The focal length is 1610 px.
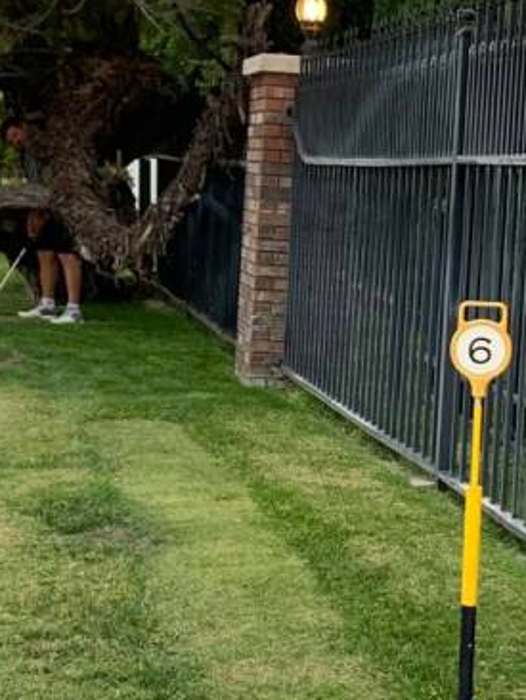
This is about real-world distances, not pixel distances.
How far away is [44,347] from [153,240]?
7.73 ft

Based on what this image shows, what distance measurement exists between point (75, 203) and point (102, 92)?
1.63 metres

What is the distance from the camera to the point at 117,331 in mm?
15591

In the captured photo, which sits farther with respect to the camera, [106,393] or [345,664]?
[106,393]

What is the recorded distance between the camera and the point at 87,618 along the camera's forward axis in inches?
238

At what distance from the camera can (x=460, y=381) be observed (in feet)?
27.6

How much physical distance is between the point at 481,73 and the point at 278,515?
245cm

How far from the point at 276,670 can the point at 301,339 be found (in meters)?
6.62

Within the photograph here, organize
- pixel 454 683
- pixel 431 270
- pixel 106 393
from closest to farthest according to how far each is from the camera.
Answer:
pixel 454 683 < pixel 431 270 < pixel 106 393

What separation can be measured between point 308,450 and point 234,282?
5.29 m

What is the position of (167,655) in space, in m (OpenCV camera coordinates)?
(-0.34, 1.07, 5.63)

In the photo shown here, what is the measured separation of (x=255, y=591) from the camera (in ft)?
21.2

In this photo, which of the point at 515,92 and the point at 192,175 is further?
the point at 192,175

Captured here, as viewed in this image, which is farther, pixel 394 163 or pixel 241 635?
pixel 394 163

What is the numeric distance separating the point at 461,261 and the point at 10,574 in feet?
9.87

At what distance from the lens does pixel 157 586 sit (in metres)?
6.50

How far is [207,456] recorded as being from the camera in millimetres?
9370

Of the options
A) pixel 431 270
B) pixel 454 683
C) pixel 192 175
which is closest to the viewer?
pixel 454 683

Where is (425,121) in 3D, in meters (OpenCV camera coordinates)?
(0.92, -1.29, 9.08)

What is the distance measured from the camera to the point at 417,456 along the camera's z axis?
9001 millimetres

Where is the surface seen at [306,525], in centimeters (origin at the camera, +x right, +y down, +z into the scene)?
(21, 83, 762)

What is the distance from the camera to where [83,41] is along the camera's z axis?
17485mm

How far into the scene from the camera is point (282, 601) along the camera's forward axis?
6.32m
